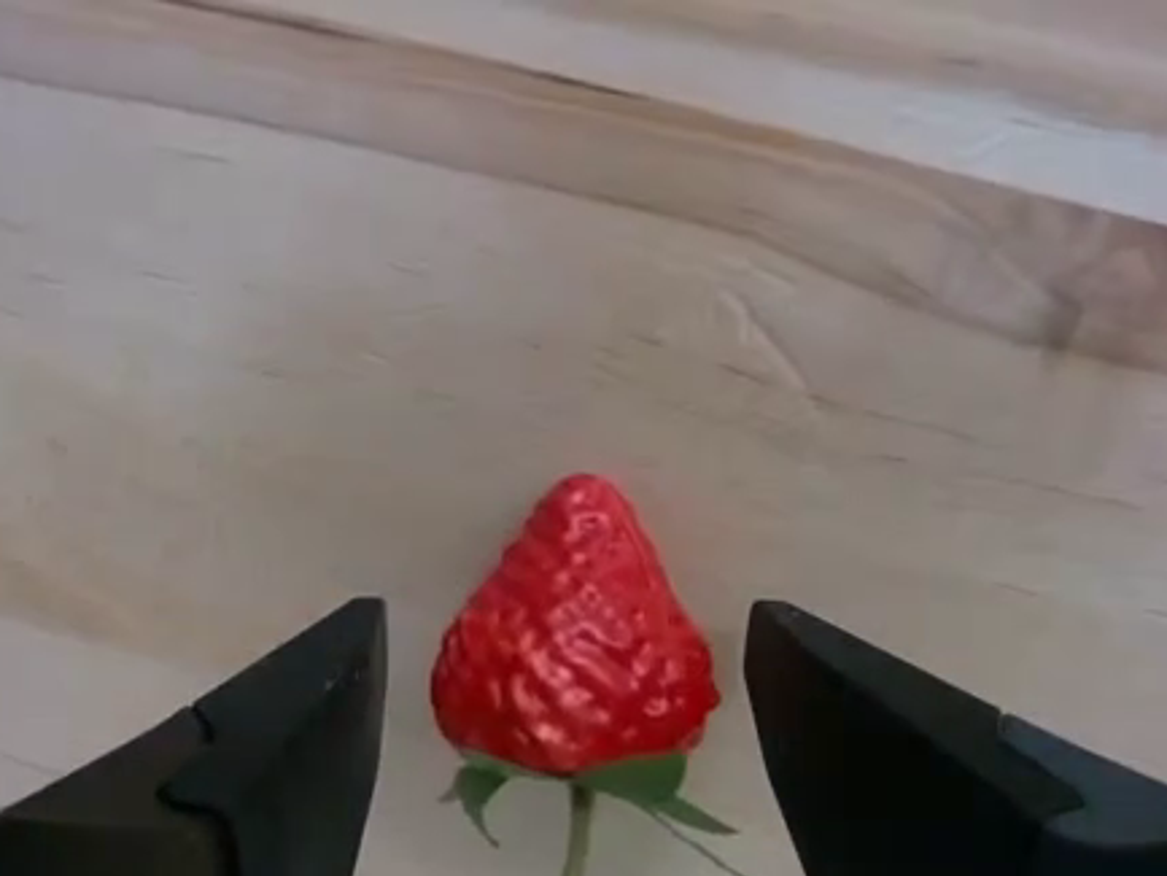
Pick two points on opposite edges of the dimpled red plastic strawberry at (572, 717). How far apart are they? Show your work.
Actual size ≈ 3.0 cm
Endpoints: (463, 761), (711, 662)
Size in the image = √((711 − 463)² + (761 − 662)²) = 267 px
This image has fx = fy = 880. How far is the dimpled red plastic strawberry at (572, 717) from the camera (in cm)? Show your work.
Distance = focal length × actual size ÷ size in the image = 880 × 3.0 ÷ 267 = 9.9 cm
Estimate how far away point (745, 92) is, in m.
0.097
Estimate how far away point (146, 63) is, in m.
0.104
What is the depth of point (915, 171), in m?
0.097
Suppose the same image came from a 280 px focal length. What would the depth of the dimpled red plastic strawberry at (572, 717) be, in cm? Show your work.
Distance = focal length × actual size ÷ size in the image = 280 × 3.0 ÷ 267 = 3.1 cm
